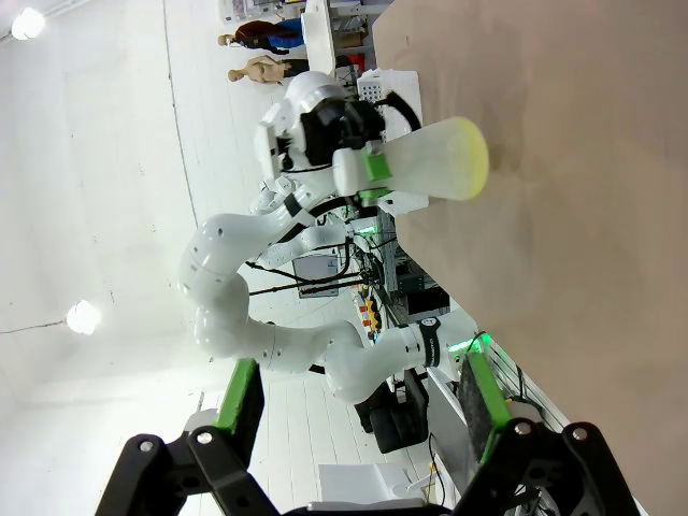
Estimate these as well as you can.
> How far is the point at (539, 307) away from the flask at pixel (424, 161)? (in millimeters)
My estimate is 224 millimeters.
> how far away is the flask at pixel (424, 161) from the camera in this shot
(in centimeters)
It's roughly 43.1 centimeters from the lens.
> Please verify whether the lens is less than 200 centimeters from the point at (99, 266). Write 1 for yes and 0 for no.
0
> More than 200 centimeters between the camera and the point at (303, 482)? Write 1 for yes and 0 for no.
1
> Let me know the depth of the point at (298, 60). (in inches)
About 149.2 inches from the camera.
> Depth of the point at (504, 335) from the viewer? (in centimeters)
53.4 centimeters or so.
